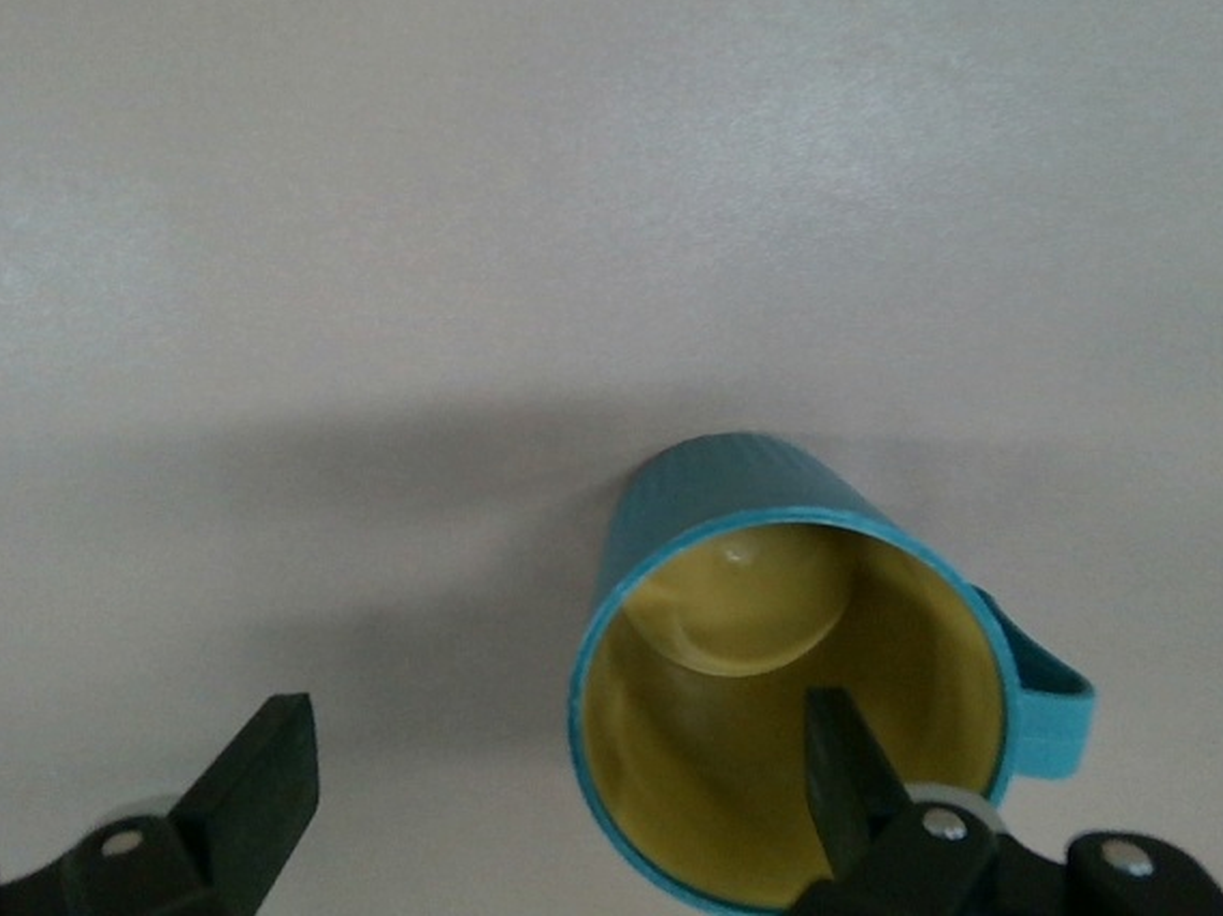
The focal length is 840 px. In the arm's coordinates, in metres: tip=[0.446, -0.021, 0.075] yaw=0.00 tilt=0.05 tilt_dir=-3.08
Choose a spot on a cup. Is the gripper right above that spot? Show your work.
Cup: pixel (755, 583)
Where the gripper would land: (560, 706)
Gap right in the picture ≈ 0.047 m
Gap up in the picture ≈ 0.000 m
Picture right, in the arm's axes = (cos(yaw), sin(yaw)) = (cos(0.00), sin(0.00)) = (1.000, 0.000)
Picture up, in the arm's axes = (-sin(yaw), cos(yaw)) = (0.000, 1.000)
Move = gap right * picture right + gap up * picture up = 0.047 * (1.000, 0.000) + 0.000 * (0.000, 1.000) = (0.047, 0.000) m
Goal = tip + move = (0.446, -0.021) + (0.047, 0.000) = (0.493, -0.021) m
Length of the move = sqrt(0.047^2 + 0.000^2) = 0.047 m
Lined up (within 0.02 m)? 0.047 >= 0.02, so no
